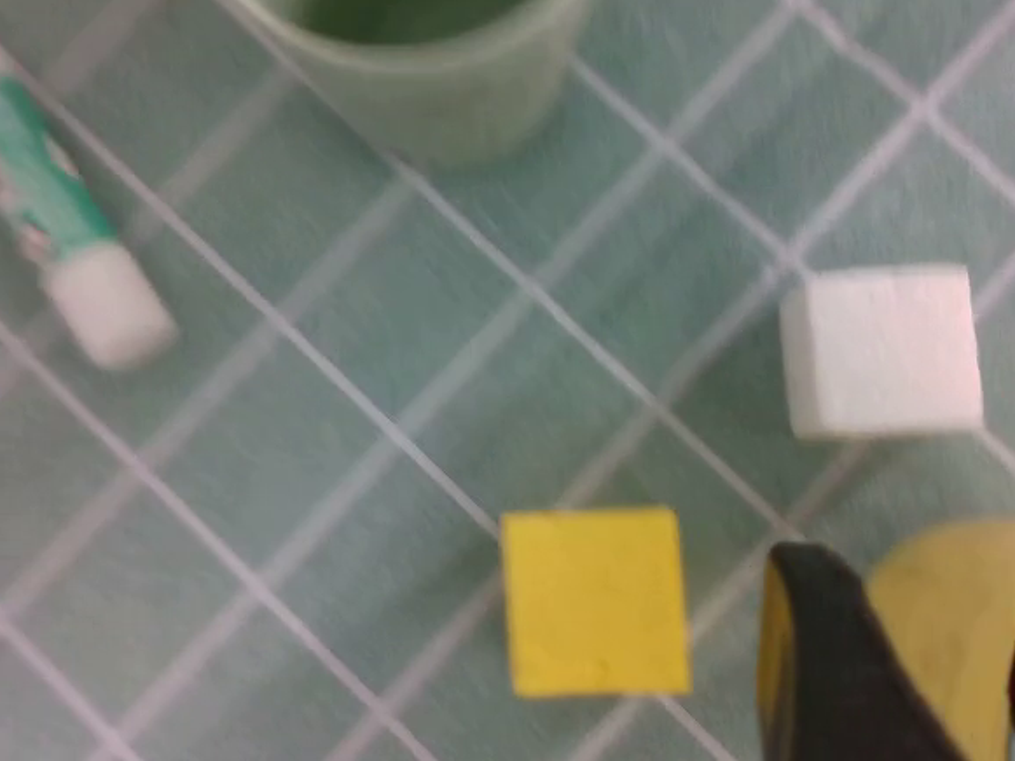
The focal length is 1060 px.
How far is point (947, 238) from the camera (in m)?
0.285
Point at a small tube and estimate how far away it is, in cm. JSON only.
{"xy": [63, 229], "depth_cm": 26.7}
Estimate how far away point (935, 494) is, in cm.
27.3
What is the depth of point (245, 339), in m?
0.285
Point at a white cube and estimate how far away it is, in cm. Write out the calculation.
Location: (879, 353)
Endpoints: (783, 358), (975, 346)
Apparent size = √((975 - 783)² + (358 - 346)²) = 192 px
Real size ≈ 4.5 cm
Distance = focal length × real size / apparent size = 1060 × 4.5 / 192 = 24.8 cm
